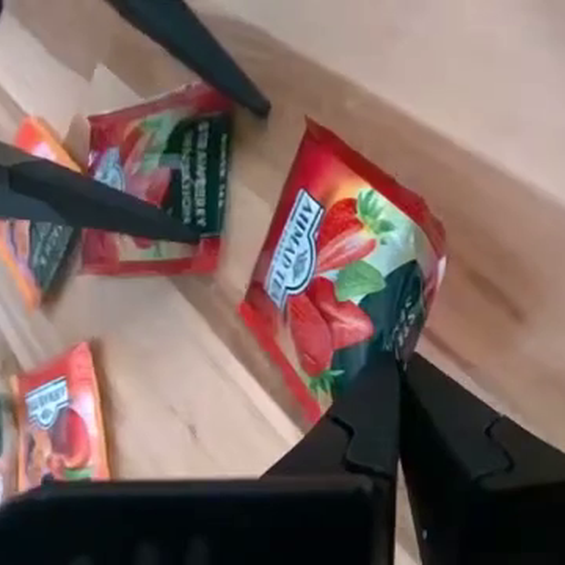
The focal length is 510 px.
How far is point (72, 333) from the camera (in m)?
0.207
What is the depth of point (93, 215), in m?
0.148
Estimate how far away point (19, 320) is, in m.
0.231
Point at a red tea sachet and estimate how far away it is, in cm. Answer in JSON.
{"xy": [57, 397], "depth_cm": 20.0}
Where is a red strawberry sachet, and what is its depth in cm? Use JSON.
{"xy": [350, 264], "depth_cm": 12.5}
